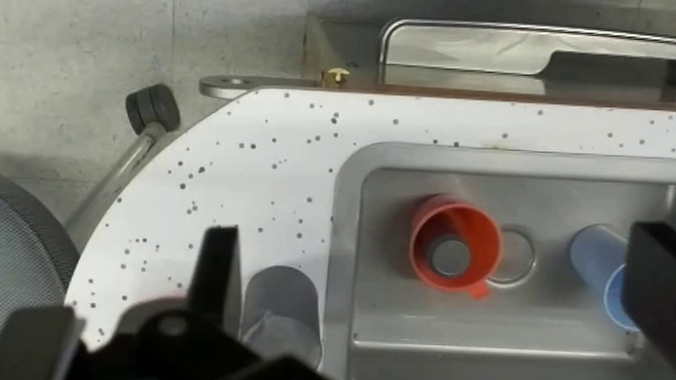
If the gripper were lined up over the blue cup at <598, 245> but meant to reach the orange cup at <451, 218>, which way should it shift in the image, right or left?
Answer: left
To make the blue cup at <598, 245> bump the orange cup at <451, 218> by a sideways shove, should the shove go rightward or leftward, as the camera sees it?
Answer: leftward
